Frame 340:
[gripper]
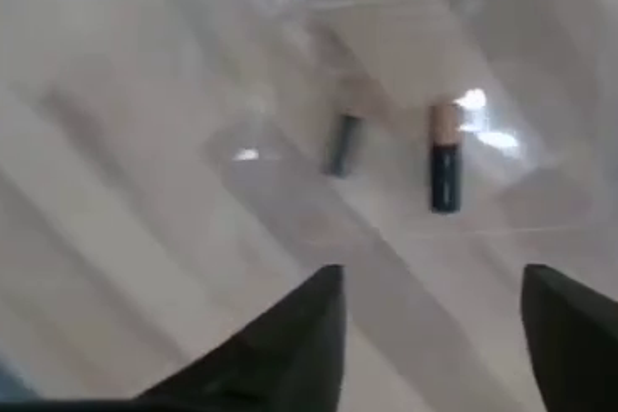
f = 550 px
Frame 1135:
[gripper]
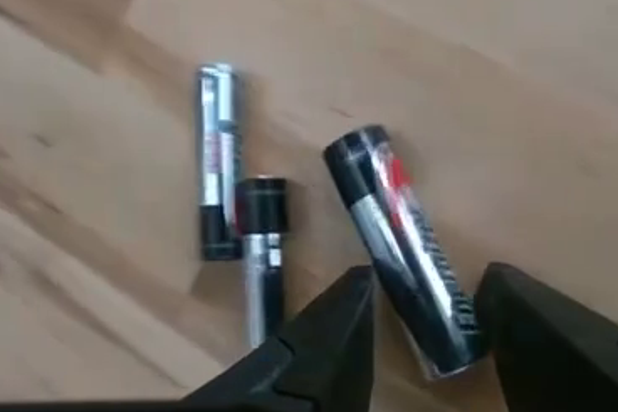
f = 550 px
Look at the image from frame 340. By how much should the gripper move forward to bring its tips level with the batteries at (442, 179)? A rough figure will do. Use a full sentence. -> The forward distance from the fingertips along the gripper's pointing direction to the batteries at (442, 179) is 15 cm.
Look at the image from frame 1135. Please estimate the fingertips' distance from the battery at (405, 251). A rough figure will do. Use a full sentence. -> The battery at (405, 251) lies roughly 1 cm from the fingertips.
